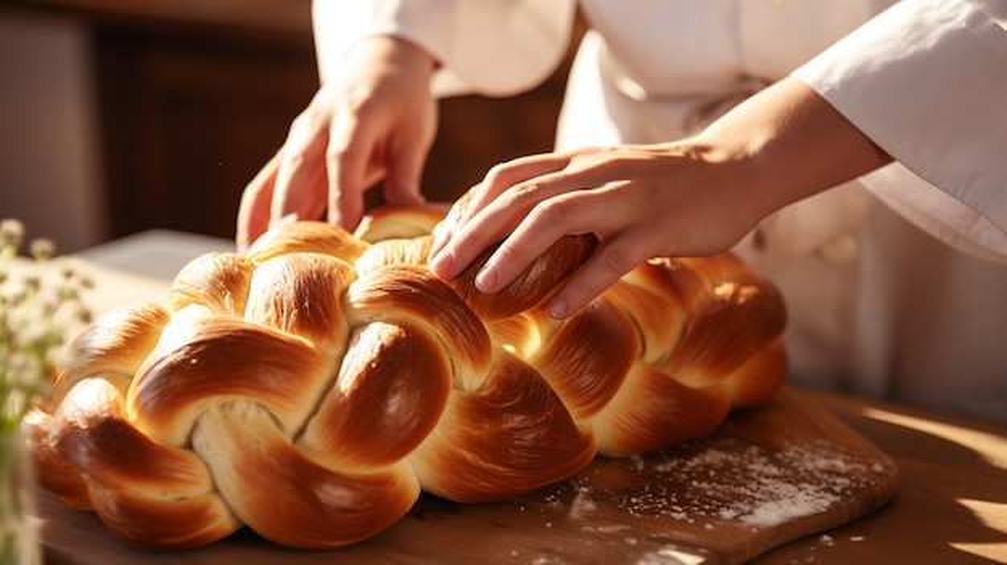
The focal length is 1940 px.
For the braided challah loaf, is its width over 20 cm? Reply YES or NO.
NO

